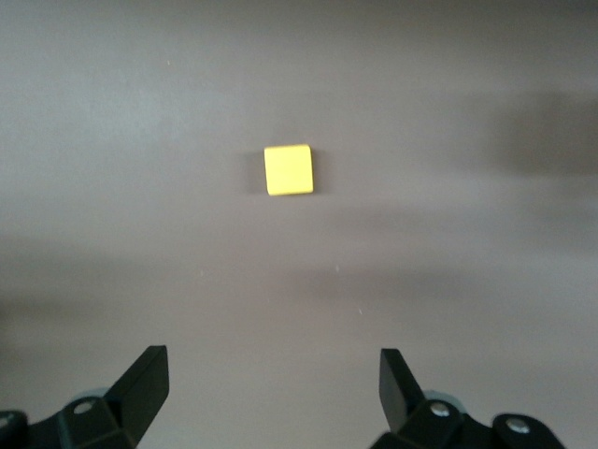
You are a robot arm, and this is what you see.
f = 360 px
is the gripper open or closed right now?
it's open, with the fingers spread wide apart.

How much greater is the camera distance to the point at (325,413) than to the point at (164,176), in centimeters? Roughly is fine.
7 cm

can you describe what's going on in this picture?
a small yellow block sits on a plain grey surface with soft shadows around it. two black gripper fingers poke in from the bottom corners, and nothing is between them.

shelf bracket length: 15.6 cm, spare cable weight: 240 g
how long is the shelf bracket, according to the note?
15.6 cm

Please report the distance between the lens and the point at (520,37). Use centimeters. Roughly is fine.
41 cm

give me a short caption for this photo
a yellow block on a grey surface in front of a robot gripper.

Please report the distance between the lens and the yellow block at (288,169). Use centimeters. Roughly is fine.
39 cm

